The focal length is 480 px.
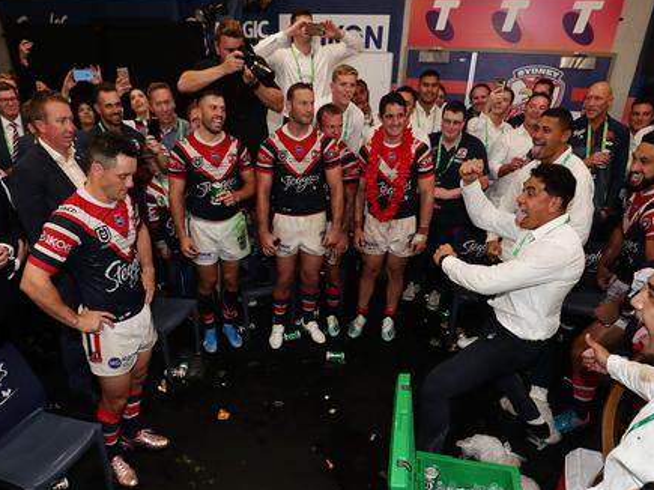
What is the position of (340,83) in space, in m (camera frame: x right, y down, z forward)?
(0.12, -1.47, 4.37)

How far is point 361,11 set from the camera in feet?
24.8

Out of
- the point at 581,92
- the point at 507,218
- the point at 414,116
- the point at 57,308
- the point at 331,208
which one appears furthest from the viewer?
the point at 581,92

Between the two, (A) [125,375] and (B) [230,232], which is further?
(B) [230,232]

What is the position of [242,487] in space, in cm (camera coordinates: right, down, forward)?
(-53, 151, 298)

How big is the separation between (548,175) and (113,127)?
3546 mm

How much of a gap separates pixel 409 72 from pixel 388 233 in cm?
458

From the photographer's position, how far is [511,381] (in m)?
3.12

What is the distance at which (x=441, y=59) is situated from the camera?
7575mm

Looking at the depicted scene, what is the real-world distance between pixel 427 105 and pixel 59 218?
4574mm

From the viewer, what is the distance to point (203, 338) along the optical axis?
4.31 meters

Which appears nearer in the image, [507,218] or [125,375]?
[125,375]

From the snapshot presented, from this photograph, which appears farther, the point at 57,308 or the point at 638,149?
the point at 638,149

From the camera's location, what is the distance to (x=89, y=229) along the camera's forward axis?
246cm

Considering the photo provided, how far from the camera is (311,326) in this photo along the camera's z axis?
4437 millimetres

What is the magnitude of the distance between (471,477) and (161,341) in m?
2.35

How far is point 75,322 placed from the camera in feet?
8.20

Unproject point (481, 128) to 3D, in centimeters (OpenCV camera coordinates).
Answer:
(164, -124, 522)

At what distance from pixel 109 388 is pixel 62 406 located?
117 cm

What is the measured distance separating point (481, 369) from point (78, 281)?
7.80 ft

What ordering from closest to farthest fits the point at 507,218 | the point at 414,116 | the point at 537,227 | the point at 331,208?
the point at 537,227
the point at 507,218
the point at 331,208
the point at 414,116

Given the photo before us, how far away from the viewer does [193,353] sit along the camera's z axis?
4.13 meters

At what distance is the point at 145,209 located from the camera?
422 centimetres
